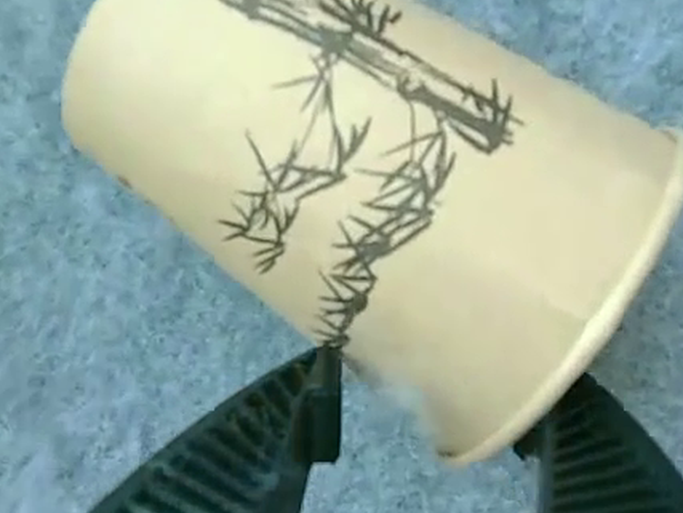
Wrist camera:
Operator: From where this photo was taken, how far away is pixel <251, 165>?
A) 55 mm
B) 111 mm
C) 223 mm
Robot: B
Operator: Pixel <72, 286> or pixel <283, 258>: which one is nearer the camera?
A) pixel <72, 286>
B) pixel <283, 258>
Robot: B
Operator: What distance separates pixel <133, 29> from pixel <647, 159>?
A) 79 mm
B) 126 mm
Robot: A
Operator: What is the direct line distance between pixel <72, 286> and pixel <296, 198>?
A) 90 mm
B) 53 mm
Robot: A
Operator: When you look at this picture and think about how far things are from the camera, which would you say is nearer, pixel <120, 382> or pixel <647, 159>?
A) pixel <120, 382>
B) pixel <647, 159>
Robot: B
Operator: i need the depth for pixel <296, 198>
A) 179 mm
B) 110 mm
Robot: B
